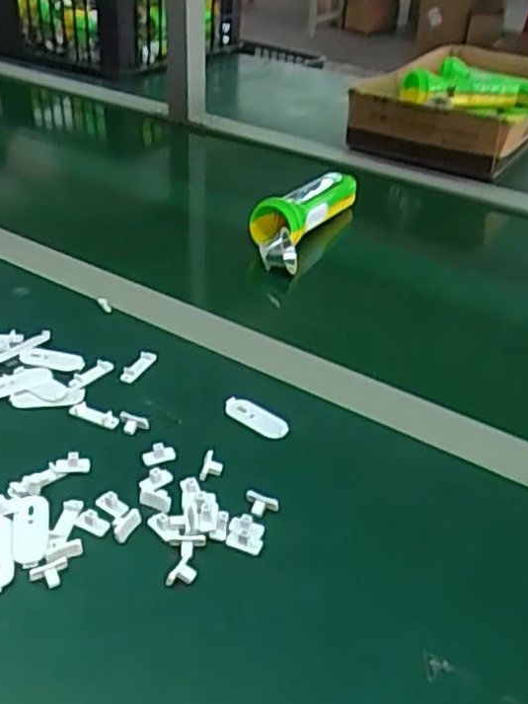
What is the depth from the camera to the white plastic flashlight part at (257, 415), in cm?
49.3
